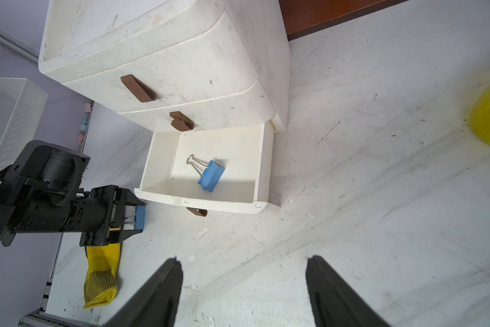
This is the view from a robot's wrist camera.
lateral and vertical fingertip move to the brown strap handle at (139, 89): left: 119 mm / up: 62 mm
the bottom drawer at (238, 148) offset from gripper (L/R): left: 9 mm
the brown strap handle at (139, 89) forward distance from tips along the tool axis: 161 mm
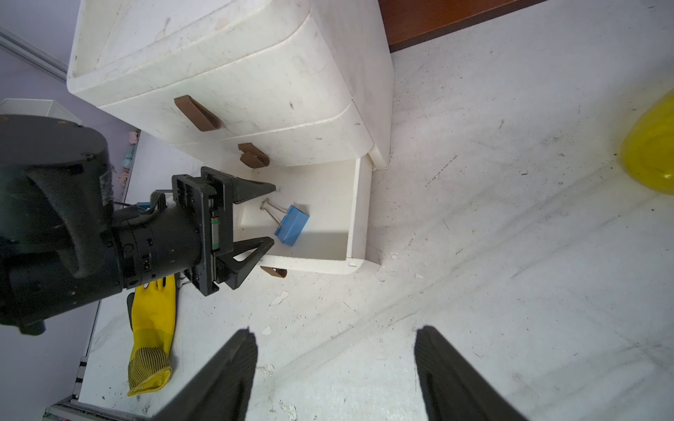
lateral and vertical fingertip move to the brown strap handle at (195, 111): left: 121 mm / up: 65 mm
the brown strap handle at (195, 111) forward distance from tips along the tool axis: 154 mm
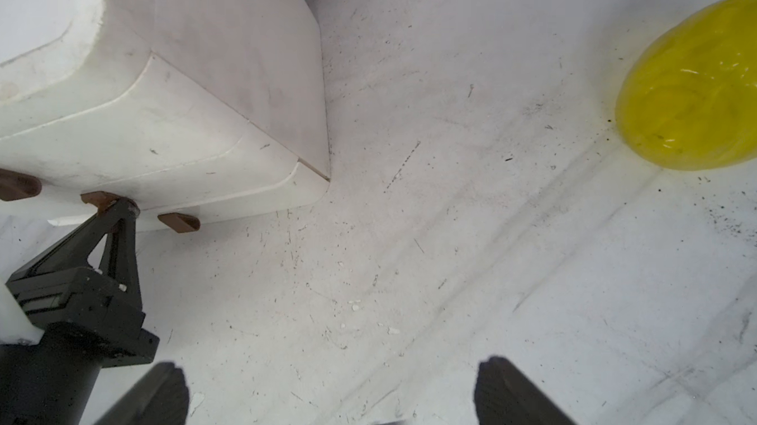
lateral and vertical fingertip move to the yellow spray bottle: right: 216 mm / up: 42 mm
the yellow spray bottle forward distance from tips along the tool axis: 132 mm
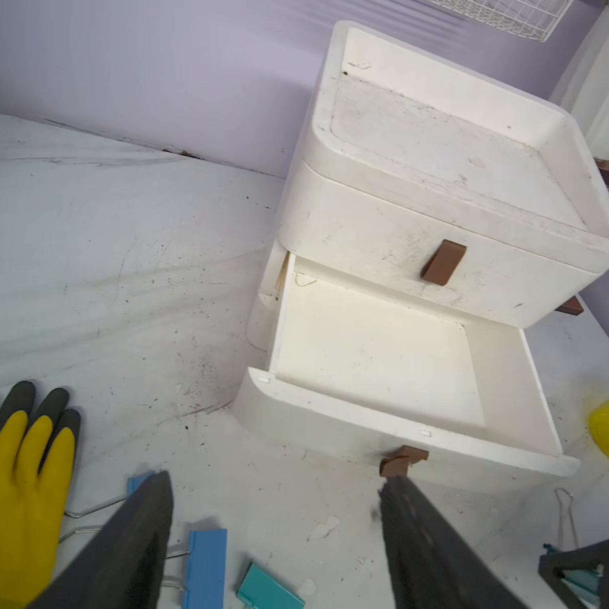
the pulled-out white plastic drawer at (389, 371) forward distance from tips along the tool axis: 217 mm
